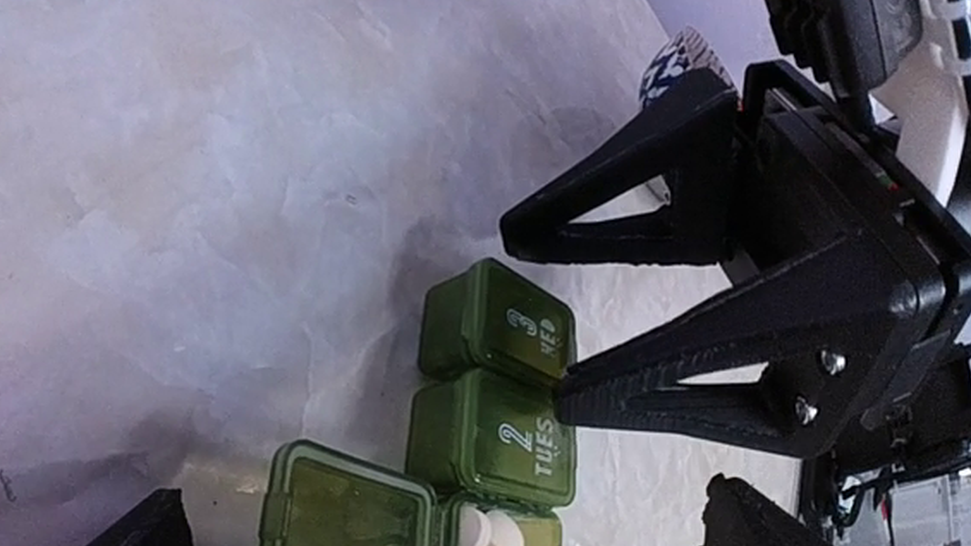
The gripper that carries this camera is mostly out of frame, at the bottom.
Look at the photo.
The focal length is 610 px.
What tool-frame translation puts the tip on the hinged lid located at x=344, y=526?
18 mm left, 2 mm down, 1 mm forward

